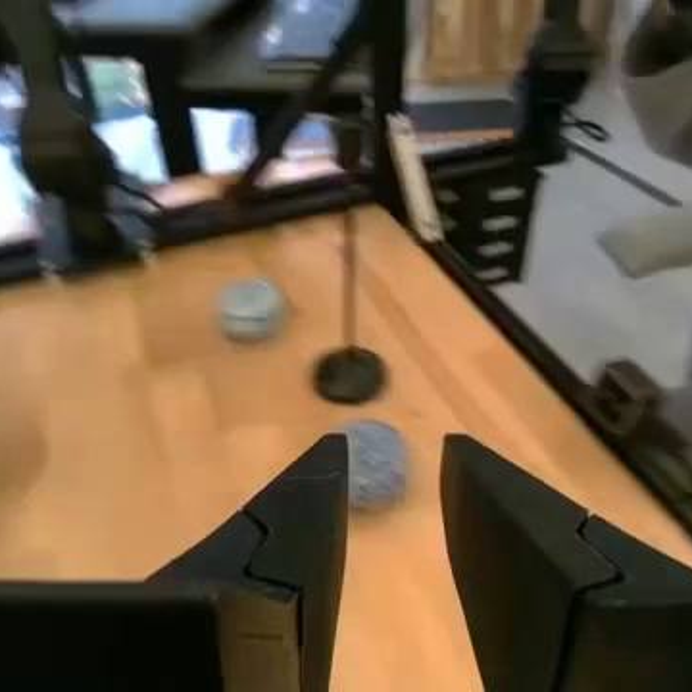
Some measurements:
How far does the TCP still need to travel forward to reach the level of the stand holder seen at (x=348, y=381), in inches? 16.3 inches
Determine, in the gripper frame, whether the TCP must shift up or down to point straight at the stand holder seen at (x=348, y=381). down
